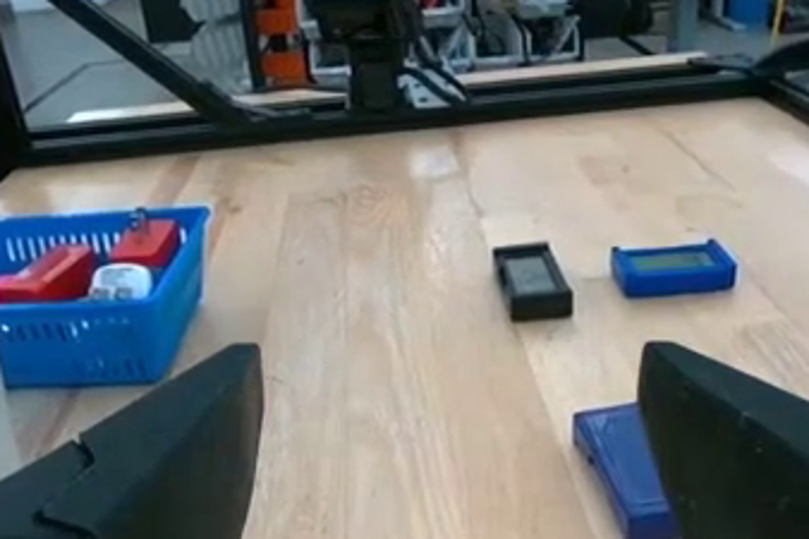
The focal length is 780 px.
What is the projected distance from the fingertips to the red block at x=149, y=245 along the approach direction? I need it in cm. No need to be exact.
Approx. 30 centimeters.

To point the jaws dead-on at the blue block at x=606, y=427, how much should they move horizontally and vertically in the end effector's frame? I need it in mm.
Right: 83 millimeters / down: 127 millimeters.

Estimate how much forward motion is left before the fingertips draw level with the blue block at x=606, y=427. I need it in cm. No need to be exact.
Approx. 17 centimeters.

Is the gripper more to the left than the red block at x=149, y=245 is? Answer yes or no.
No.

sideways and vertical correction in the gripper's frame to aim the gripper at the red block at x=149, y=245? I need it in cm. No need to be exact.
Left: 14 centimeters / down: 10 centimeters.

